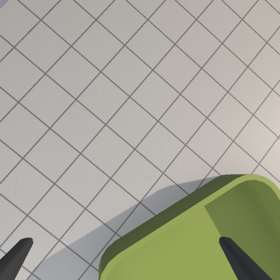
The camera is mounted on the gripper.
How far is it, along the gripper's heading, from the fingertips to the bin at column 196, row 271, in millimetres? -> 169 mm along the approach axis.
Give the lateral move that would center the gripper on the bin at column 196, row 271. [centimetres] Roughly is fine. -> Best guess: 10 cm right.
